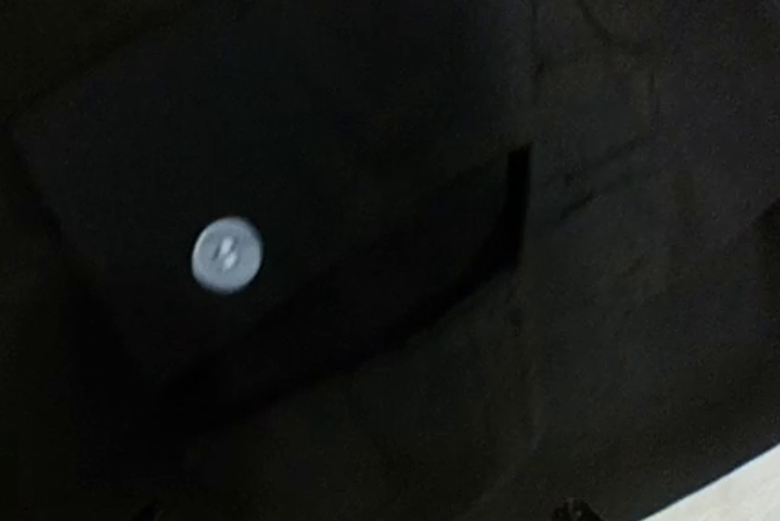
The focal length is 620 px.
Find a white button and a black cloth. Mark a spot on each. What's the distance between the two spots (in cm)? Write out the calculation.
White button: at (229, 249), depth ≈ 11.6 cm
Black cloth: at (565, 81), depth ≈ 14.7 cm
Offset in the image plane ≈ 8.5 cm
Depth offset = 14.7 - 11.6 = 3.1 cm
Total distance = √(offset in the image plane² + depth offset²) = √(8.5² + 3.1²) = 9.0 cm
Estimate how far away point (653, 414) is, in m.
0.15
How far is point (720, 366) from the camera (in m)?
0.16
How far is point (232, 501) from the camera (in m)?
0.12
